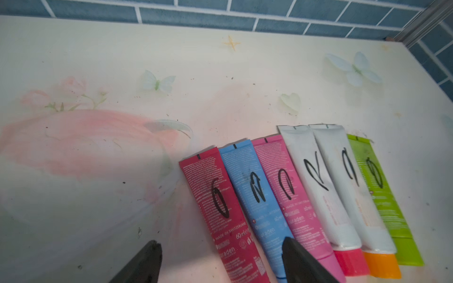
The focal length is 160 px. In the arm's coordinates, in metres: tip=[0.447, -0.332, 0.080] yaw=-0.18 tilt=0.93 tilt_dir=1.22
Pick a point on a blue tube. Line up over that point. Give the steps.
Blue tube: at (247, 186)
Going straight down, the gripper lands at: (210, 237)
Gap right in the picture ≈ 0.037 m
Gap up in the picture ≈ 0.043 m
Picture right, in the arm's axes = (cos(yaw), sin(yaw)) = (cos(-0.18), sin(-0.18)) = (0.984, -0.179)
Picture up, in the arm's axes = (-sin(yaw), cos(yaw)) = (0.179, 0.984)
Move = gap right × picture right + gap up × picture up = 0.037 × (0.984, -0.179) + 0.043 × (0.179, 0.984) = (0.044, 0.036) m
Goal = tip + move = (0.447, -0.332) + (0.044, 0.036) = (0.491, -0.296) m
Distance to move = √(0.044² + 0.036²) = 0.057 m
Lined up before moving (within 0.02 m)? 0.057 ≥ 0.02, so no
